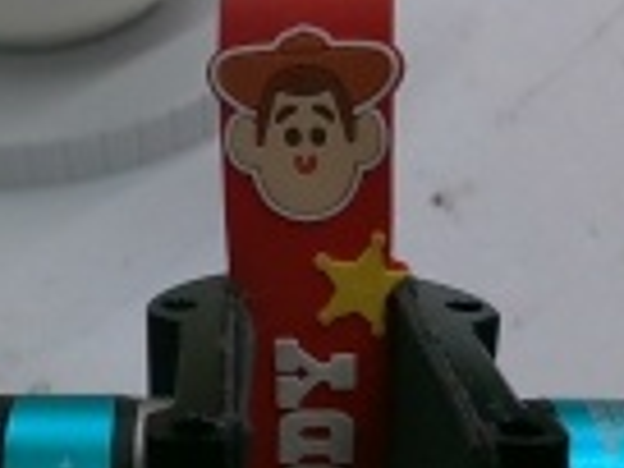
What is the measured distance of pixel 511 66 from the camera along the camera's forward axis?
1.032ft

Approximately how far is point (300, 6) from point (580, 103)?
8.76 inches

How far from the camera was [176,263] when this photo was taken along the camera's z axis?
24.6 centimetres

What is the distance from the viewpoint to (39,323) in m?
0.229

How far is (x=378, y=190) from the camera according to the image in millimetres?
97

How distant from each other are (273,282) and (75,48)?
0.208 metres

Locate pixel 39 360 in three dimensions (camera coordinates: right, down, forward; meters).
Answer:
(-0.063, 0.029, 0.221)

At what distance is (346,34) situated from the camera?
0.312 feet

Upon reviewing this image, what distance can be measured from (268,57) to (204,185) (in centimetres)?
17.5

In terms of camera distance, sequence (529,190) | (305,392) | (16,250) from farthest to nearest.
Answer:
1. (529,190)
2. (16,250)
3. (305,392)

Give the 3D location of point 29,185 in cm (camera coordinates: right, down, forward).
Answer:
(-7.6, -1.3, 26.2)

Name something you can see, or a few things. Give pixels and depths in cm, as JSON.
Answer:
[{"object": "red rubber strap", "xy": [305, 337], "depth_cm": 9.9}]

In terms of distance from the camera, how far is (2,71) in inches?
10.96

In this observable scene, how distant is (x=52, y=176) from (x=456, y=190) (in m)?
0.108

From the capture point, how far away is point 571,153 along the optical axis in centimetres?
28.4

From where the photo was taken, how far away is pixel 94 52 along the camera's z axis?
0.939 feet

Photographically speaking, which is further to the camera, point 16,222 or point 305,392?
point 16,222

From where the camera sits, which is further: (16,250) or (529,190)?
(529,190)
